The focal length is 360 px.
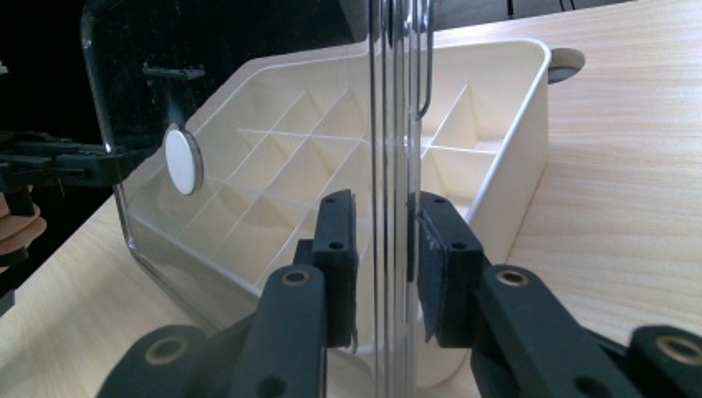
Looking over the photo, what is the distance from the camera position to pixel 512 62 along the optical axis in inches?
8.64

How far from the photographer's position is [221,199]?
215mm

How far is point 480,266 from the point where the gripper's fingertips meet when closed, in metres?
0.042

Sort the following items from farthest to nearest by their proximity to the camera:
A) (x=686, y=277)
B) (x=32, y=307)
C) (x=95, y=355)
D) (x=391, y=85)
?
(x=32, y=307)
(x=95, y=355)
(x=686, y=277)
(x=391, y=85)

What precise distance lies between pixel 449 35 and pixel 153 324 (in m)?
0.414

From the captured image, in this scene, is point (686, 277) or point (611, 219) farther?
point (611, 219)

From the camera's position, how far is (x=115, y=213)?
50.9cm

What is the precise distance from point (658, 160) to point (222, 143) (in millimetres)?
251

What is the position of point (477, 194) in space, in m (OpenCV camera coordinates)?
(0.054, -0.002, 0.152)

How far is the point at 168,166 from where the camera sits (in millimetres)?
249

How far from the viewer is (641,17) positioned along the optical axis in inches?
11.26

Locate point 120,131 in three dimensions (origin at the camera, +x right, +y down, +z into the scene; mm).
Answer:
(-182, -53, 282)

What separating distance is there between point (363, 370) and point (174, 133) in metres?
0.196

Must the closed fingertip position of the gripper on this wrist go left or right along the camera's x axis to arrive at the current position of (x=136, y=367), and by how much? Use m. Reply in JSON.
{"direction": "left", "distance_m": 0.040}

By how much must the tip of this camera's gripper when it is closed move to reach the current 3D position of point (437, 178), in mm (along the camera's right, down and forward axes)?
(50, -20, 128)

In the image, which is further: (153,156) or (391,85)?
(153,156)

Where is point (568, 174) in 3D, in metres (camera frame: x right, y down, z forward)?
(0.138, -0.015, 0.226)

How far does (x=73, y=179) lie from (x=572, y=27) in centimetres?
43.6

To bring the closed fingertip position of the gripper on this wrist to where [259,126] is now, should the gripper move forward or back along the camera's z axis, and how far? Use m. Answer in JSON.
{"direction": "forward", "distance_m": 0.069}

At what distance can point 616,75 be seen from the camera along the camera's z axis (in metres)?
0.260

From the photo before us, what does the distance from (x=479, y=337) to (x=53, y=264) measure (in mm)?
607

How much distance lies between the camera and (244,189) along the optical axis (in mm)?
200

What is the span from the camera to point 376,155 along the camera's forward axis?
0.080 metres

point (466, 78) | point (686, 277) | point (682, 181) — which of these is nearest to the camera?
point (686, 277)

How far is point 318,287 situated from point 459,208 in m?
0.194

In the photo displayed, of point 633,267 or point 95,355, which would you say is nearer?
point 633,267

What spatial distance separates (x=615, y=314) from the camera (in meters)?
0.169
